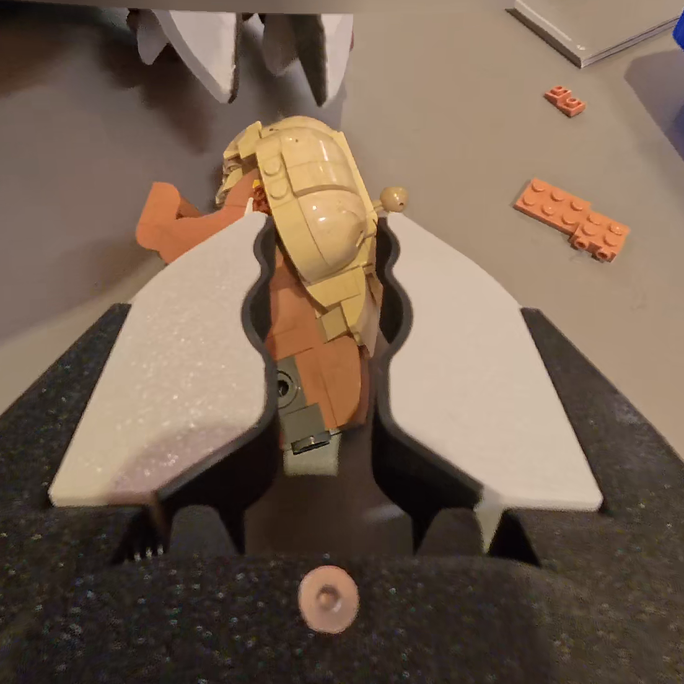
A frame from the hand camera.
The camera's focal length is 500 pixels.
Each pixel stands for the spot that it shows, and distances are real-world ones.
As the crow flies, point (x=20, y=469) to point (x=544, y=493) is 2.7 inches.
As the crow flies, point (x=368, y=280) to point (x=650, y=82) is 7.0 inches.
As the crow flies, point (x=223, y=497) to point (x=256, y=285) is 1.6 inches.
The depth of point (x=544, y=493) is 2.7 inches.
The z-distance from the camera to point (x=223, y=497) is 2.9 inches.
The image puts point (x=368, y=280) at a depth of 6.0 inches.
